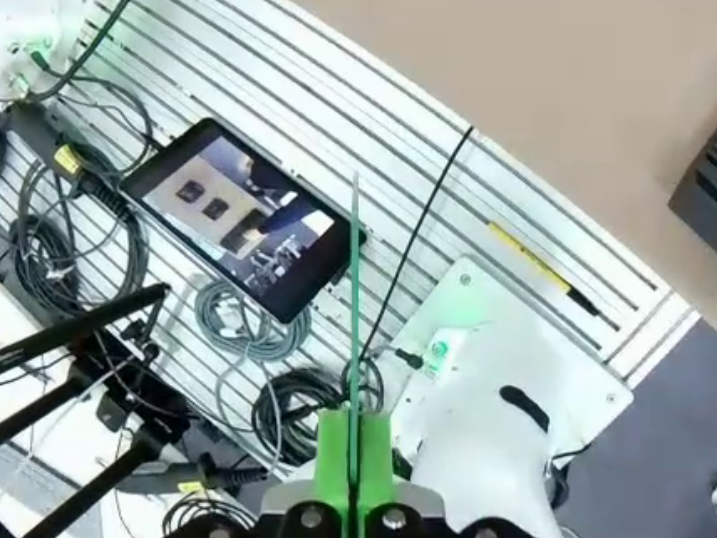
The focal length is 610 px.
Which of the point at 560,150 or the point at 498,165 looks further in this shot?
the point at 498,165

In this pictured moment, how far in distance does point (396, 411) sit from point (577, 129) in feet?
1.238

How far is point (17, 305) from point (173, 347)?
29.6 cm

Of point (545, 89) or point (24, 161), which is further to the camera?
point (24, 161)

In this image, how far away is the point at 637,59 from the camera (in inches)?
16.08

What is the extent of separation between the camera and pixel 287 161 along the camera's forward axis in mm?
674

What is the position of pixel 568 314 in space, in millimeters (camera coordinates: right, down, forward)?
(224, 47, 610)

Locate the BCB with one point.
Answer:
(355,279)

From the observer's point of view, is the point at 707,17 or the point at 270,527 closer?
the point at 270,527

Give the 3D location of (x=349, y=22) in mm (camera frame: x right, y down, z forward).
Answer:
(-7, -206, 473)

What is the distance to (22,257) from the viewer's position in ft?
2.695

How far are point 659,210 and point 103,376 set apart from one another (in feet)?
2.428

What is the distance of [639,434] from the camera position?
137.9 centimetres

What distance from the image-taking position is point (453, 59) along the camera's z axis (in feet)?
1.493

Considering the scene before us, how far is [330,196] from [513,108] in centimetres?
27.0

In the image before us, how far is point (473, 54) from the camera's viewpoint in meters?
0.449

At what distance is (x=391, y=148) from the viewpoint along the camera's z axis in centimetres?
62.7

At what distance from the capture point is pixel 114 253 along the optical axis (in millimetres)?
786
